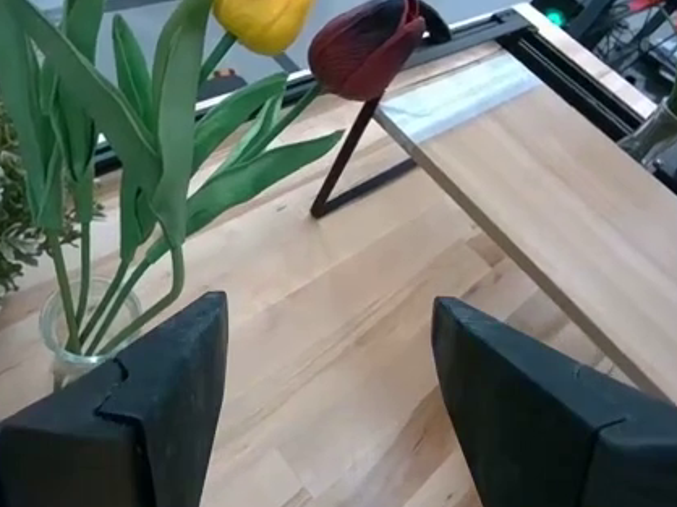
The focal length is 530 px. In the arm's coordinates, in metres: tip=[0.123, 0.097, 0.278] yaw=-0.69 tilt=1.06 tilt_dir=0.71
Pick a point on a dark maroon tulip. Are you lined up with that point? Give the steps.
Dark maroon tulip: pixel (366, 46)
Going straight down, the gripper lands: below the image
Offset right in the image ≈ 0.019 m
Offset up in the image ≈ 0.118 m
Image right, in the arm's axes = (cos(yaw), sin(yaw)) = (cos(-0.69), sin(-0.69)) = (0.771, -0.637)
Image up, in the arm's axes = (-sin(yaw), cos(yaw)) = (0.637, 0.771)
Move = offset right × image right + offset up × image up = 0.019 × (0.771, -0.637) + 0.118 × (0.637, 0.771) = (0.090, 0.079) m
New position = tip + move = (0.123, 0.097) + (0.090, 0.079) = (0.213, 0.176) m
Length of the move = √(0.090² + 0.079²) = 0.120 m
Lined up (within 0.02 m)? 0.120 ≥ 0.02, so no
